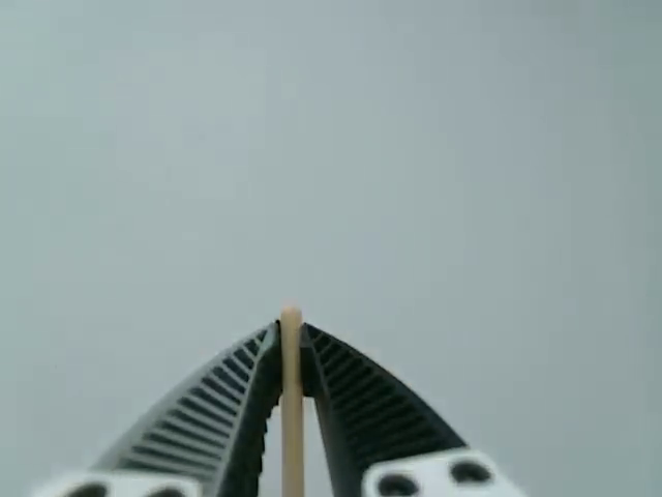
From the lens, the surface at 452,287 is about 434 mm away.
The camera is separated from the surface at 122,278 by 354 mm.
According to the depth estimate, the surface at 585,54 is 499 mm from the camera.
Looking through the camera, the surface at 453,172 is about 444 mm away.
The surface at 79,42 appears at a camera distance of 355 mm.
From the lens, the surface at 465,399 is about 429 mm away.
